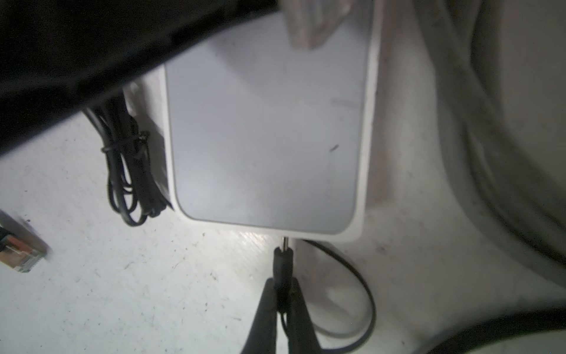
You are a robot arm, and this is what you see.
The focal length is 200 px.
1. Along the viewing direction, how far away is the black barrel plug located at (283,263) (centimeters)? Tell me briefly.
8.3 cm, roughly.
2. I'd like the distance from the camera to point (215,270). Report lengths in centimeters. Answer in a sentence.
It's roughly 10.4 cm from the lens.
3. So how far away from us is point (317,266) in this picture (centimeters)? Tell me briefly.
9.2 cm or so.
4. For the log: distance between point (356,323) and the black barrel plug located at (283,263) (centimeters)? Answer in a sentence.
I'd say 4.8 cm.
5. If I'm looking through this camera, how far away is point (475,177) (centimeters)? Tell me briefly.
Depth: 7.3 cm.
